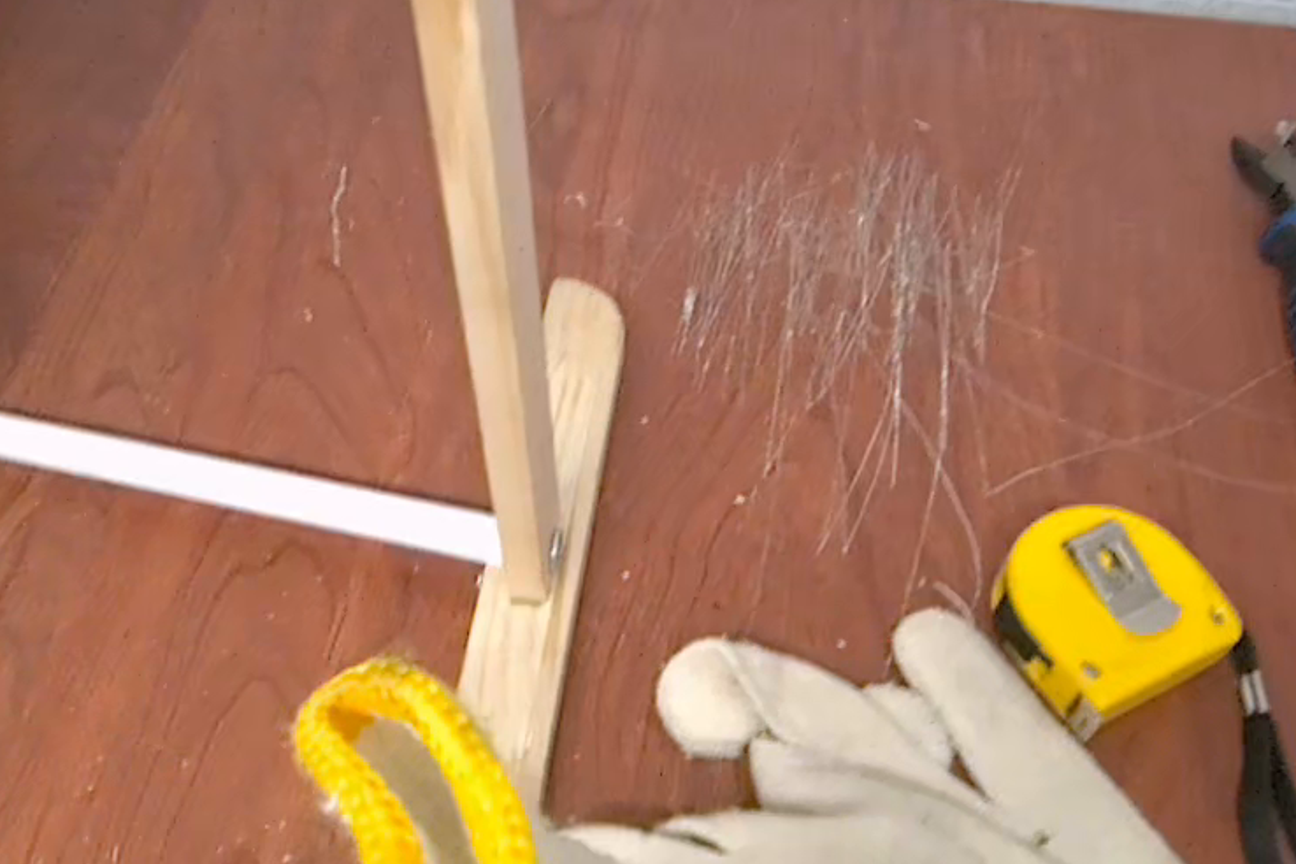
With the camera turning leftward, would whatever is at the centre of the current view leave the shot earlier or later than the yellow tape measure located at <1112, 615>?
Later.
Which side of the image is free of the yellow tape measure located at <1112, 615>, right or left?
Left.
